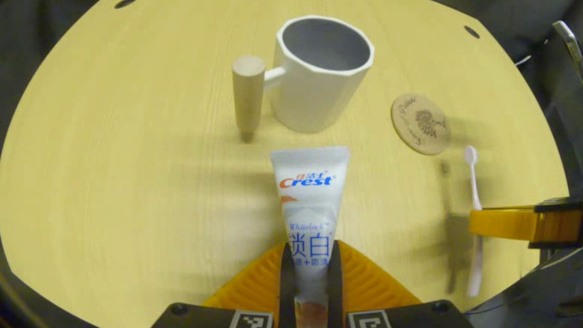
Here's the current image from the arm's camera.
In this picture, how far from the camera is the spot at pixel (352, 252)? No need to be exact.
It's about 13cm away.
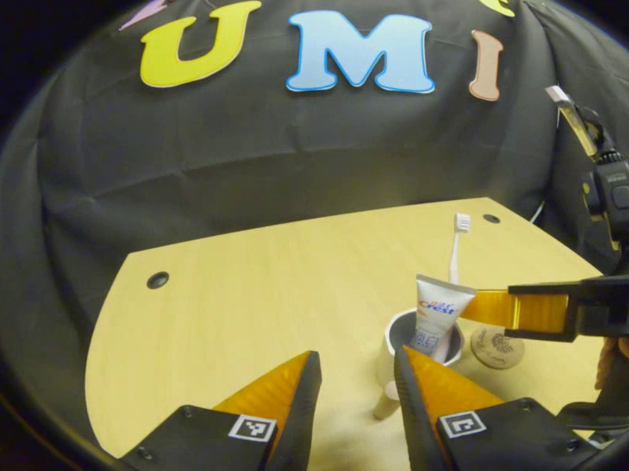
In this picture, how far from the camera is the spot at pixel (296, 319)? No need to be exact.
It's about 38cm away.
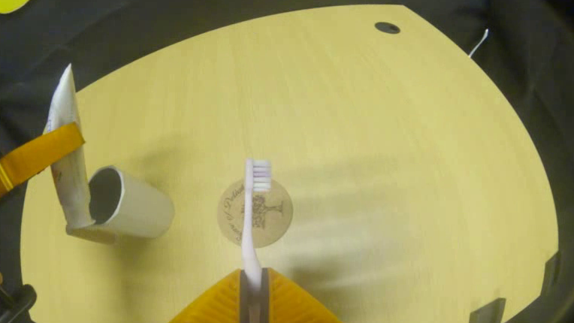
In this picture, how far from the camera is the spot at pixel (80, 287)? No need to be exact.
It's about 25cm away.
